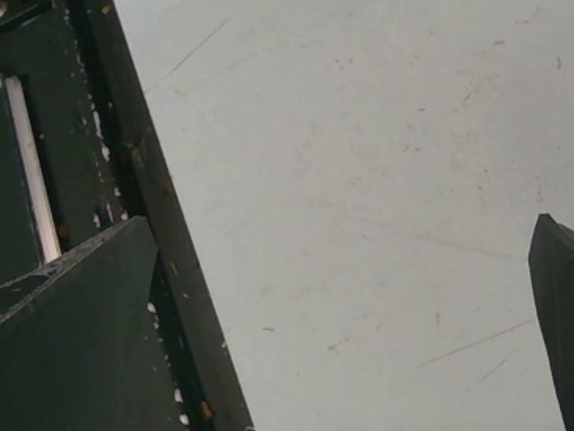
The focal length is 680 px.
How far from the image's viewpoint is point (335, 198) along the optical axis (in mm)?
398

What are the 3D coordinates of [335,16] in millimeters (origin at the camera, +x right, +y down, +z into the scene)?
(32, -130, 433)

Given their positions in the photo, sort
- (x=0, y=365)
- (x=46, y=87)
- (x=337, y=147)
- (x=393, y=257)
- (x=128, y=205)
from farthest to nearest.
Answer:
(x=46, y=87), (x=128, y=205), (x=337, y=147), (x=393, y=257), (x=0, y=365)

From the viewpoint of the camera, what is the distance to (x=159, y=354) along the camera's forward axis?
0.402 metres

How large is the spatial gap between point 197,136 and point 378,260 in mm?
144

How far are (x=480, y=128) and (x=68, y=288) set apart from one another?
0.316 m

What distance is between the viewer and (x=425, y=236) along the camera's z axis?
37.6 centimetres

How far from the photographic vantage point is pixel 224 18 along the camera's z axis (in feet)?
1.506

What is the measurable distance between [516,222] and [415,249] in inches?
2.24

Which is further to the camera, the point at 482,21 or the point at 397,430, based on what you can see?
the point at 482,21

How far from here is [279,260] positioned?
0.399 metres

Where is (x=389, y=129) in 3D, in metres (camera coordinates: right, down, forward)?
(0.062, -0.052, 0.400)

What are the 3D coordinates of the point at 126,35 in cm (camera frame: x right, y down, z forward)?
(-11.2, -12.7, 48.0)

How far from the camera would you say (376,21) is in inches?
16.64

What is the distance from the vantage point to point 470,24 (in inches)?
15.85

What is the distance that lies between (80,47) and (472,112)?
282 mm

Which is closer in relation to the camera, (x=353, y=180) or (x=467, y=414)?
(x=467, y=414)

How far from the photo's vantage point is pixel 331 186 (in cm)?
40.1

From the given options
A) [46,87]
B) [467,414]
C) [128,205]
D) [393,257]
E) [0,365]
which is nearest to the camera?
[0,365]

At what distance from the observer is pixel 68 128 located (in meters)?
0.469

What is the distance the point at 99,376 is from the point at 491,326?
0.269 metres

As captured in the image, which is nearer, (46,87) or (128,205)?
(128,205)

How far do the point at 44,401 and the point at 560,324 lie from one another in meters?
0.090
